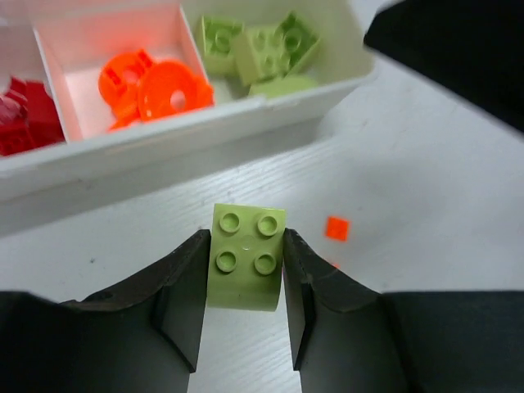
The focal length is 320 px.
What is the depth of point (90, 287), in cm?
20.0
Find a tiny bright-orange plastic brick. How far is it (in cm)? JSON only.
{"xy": [337, 228], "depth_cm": 24.2}
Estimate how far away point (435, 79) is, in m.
0.099
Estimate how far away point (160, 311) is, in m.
0.074
